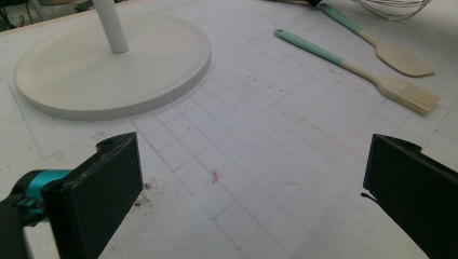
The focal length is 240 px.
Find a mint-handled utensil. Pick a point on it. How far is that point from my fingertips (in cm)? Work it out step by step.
Where the fingertips would meet: pixel (249, 144), depth ≈ 11.4 cm
Mint-handled utensil: pixel (396, 89), depth ≈ 23.5 cm
Ahead = object depth - fingertip depth = 23.5 - 11.4 = 12.1 cm
Right of the fingertips ≈ 16.0 cm
Down from the fingertips ≈ -4.8 cm
Distance = sqrt(ahead^2 + right^2 + down^2) = sqrt(12.1^2 + 16.0^2 + (-4.8)^2) = 20.6 cm
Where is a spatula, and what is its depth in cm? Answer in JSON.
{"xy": [391, 54], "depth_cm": 29.0}
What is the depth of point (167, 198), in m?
0.162
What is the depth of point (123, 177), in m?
0.080
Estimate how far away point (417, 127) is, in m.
0.209
